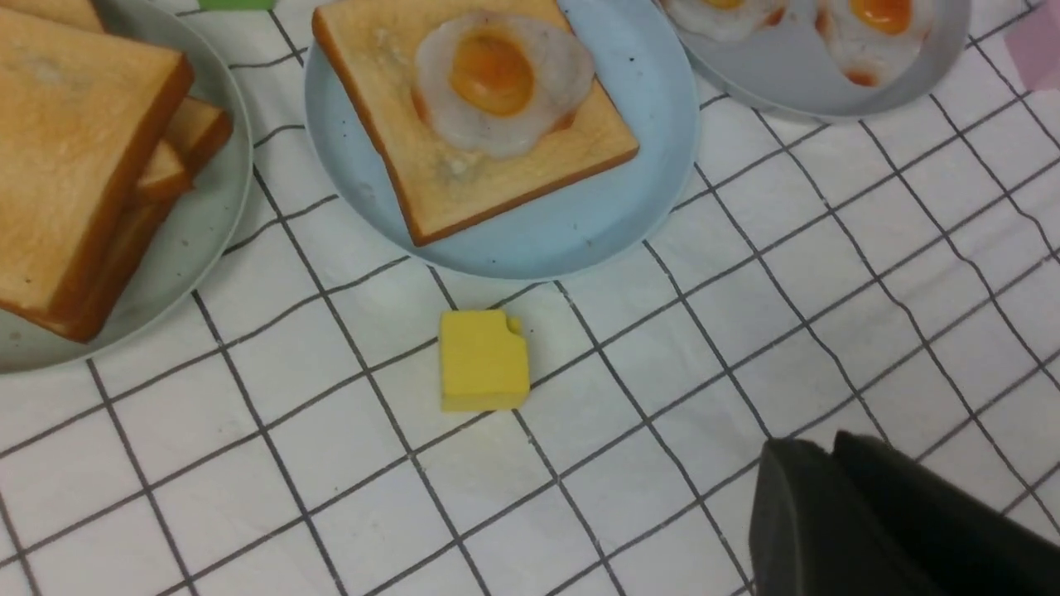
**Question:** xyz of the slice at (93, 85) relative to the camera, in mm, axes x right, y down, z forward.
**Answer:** (-172, -87, 294)

